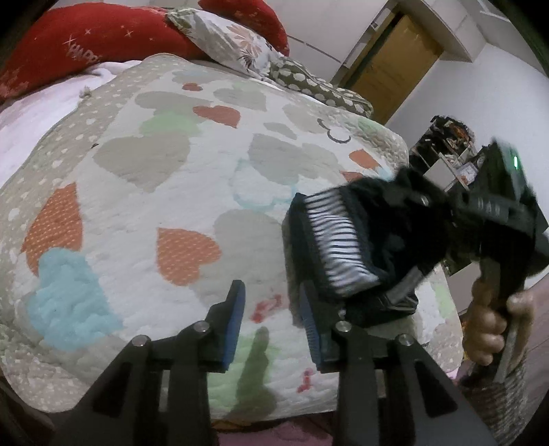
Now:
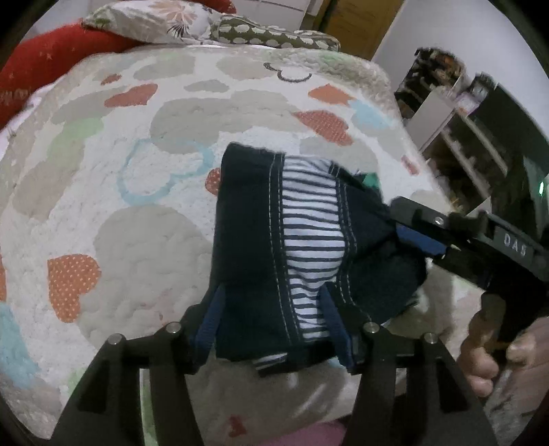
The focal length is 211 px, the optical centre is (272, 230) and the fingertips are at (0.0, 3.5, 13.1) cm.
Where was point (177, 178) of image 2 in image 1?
[277, 200]
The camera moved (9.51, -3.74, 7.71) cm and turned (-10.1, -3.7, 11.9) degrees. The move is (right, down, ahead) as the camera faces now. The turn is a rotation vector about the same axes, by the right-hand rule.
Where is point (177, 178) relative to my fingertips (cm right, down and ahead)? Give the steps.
Same point in image 1: (277, 200)
Lens distortion: too large to triangulate
Depth by eye ≈ 17.0 cm
Right of the camera ≈ -8.4 cm
Down from the camera ≈ -4.7 cm
Offset = (right, down, depth) - fingertips = (-8.4, -4.7, 17.0) - (0.0, 3.5, 13.1) = (-8.4, -8.2, 3.9) cm
Would the fingertips close on that exact spot? no
